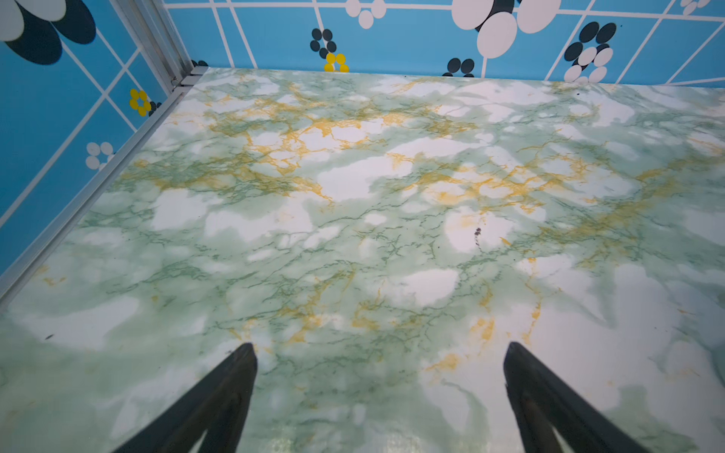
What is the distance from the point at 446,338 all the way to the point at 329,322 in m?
0.074

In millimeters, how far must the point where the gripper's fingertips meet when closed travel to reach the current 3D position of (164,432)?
61

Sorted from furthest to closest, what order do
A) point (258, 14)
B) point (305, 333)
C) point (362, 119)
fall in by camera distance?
point (258, 14) → point (362, 119) → point (305, 333)

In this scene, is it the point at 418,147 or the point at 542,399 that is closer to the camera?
the point at 542,399

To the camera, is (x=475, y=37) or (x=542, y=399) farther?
(x=475, y=37)

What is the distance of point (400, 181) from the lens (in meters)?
0.237

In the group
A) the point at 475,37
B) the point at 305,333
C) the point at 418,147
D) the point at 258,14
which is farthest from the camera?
the point at 475,37

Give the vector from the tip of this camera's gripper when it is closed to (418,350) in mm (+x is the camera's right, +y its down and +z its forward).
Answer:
(27, 27, 58)

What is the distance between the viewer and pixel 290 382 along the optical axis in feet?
0.463

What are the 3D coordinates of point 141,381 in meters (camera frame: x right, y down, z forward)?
(-0.128, 0.087, 0.140)

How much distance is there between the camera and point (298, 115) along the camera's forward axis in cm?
29.5

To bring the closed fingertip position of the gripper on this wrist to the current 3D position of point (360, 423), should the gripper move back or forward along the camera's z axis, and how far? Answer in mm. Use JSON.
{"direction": "forward", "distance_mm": 37}

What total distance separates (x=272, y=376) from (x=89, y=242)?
174 mm

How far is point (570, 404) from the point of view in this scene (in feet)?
0.217

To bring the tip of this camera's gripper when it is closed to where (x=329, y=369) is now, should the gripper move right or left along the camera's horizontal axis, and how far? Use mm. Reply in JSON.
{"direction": "left", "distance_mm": 26}

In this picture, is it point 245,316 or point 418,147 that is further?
point 418,147

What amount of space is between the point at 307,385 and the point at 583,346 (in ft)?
0.551

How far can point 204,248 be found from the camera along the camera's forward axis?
0.188 m

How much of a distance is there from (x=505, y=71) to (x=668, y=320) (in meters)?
0.363

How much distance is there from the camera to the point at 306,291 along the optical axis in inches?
6.76

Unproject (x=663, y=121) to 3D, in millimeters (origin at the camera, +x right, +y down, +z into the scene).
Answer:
(372, -110, 325)

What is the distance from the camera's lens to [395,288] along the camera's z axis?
17.6 centimetres

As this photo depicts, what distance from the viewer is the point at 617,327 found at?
0.540ft

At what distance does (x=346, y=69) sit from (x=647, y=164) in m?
0.390

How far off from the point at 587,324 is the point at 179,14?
0.544 m

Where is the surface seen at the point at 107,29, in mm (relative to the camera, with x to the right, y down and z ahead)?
(-309, -198, 291)

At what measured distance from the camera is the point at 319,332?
157 millimetres
